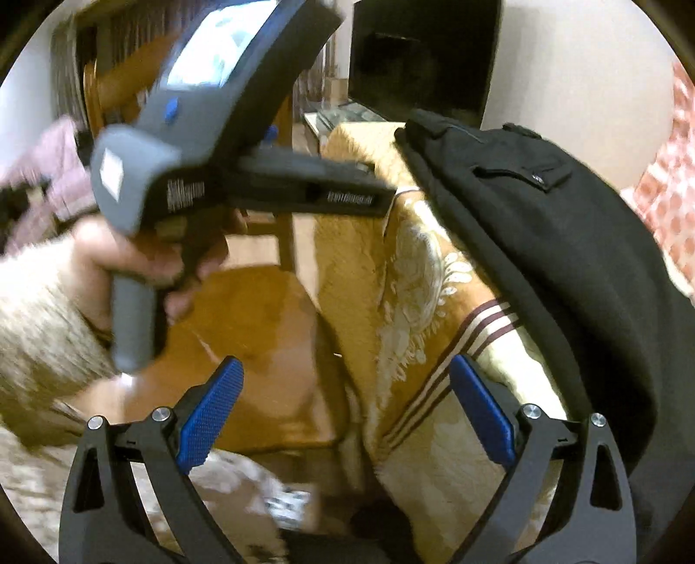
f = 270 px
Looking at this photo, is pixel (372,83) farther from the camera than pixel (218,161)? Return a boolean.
true

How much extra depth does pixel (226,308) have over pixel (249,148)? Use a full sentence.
Depth-wise, pixel (226,308) exceeds pixel (249,148) by 39.4 cm.

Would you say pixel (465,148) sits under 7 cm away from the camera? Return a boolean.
false

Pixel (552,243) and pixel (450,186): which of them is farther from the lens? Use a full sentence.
When pixel (552,243) and pixel (450,186) are compared by camera distance, the farther is pixel (450,186).

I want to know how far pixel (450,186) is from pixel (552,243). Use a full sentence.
The segment joining pixel (450,186) and pixel (552,243) has a length of 7.2 cm.

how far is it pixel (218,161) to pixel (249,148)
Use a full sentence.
Between pixel (218,161) and pixel (249,148), the distance is 2.1 cm.

